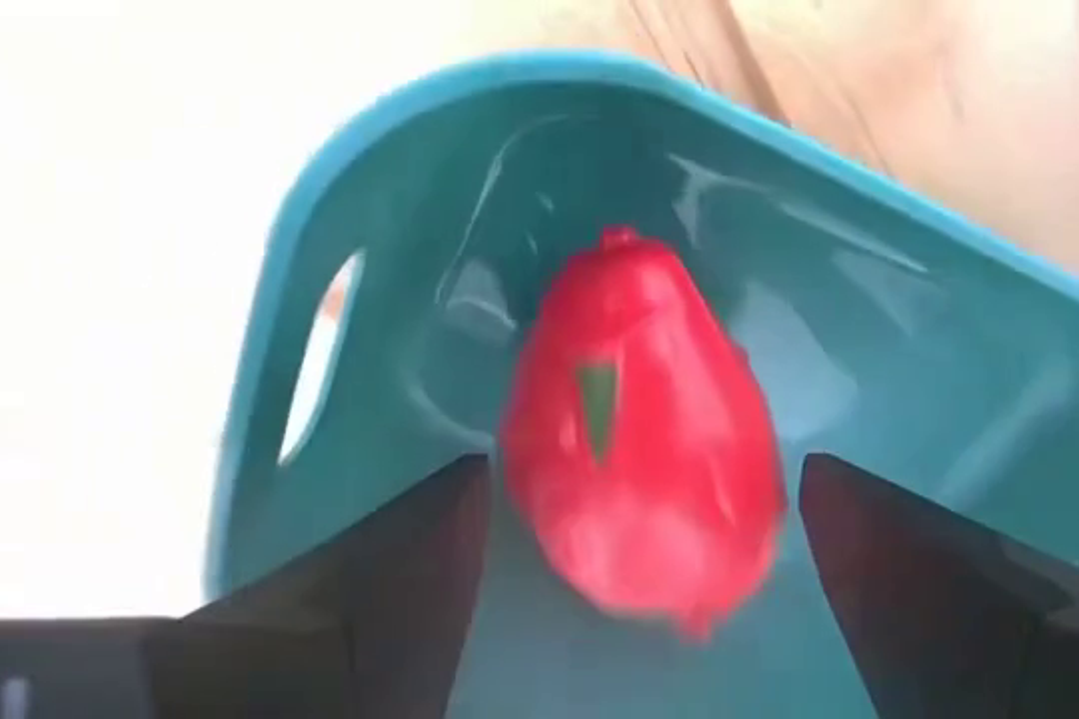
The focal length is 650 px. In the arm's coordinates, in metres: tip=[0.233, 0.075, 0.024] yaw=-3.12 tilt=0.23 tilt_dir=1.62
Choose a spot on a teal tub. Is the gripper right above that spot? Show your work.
Teal tub: at (956, 368)
Spot straight below the gripper: (656, 472)
Error right in the picture ≈ 0.068 m
Error up in the picture ≈ -0.001 m
Picture right, in the arm's axes = (cos(yaw), sin(yaw)) = (cos(-3.12), sin(-3.12)) = (-1.000, -0.022)
Picture up, in the arm's axes = (-sin(yaw), cos(yaw)) = (0.022, -1.000)
Move = error right × picture right + error up × picture up = 0.068 × (-1.000, -0.022) + (-0.001) × (0.022, -1.000) = (-0.068, 0.000) m
New position = tip + move = (0.233, 0.075) + (-0.068, 0.000) = (0.165, 0.075) m
Length of the move = √((-0.068)² + 0.000²) = 0.068 m
Lined up (within 0.02 m)? 0.068 ≥ 0.02, so no
